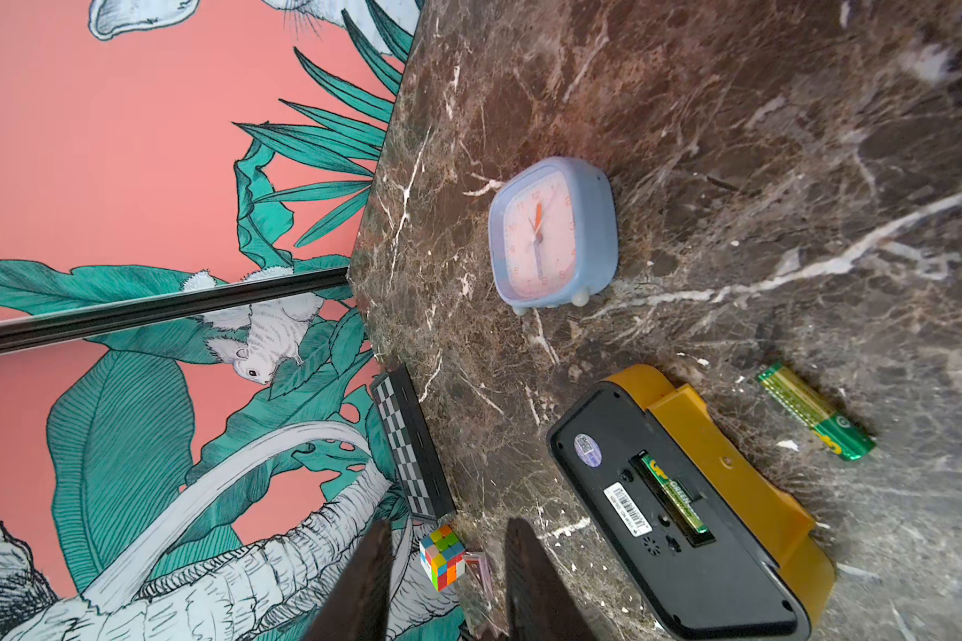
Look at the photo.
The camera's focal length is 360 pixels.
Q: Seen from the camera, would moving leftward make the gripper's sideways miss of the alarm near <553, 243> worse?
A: yes
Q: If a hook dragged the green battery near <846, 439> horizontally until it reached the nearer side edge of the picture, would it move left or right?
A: right
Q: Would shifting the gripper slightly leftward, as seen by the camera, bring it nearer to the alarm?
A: no
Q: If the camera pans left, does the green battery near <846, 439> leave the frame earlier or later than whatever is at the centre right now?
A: earlier
